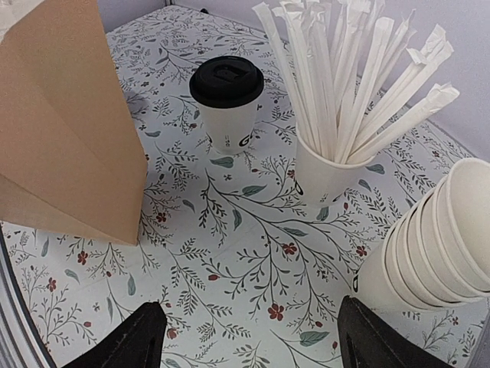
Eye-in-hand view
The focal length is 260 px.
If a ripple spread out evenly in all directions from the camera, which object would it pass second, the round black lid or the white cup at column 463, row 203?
The round black lid

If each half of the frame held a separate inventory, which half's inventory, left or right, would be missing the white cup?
Left

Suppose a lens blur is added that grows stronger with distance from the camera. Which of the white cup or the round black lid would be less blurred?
The white cup

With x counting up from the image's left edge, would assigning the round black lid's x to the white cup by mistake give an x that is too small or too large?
Too small

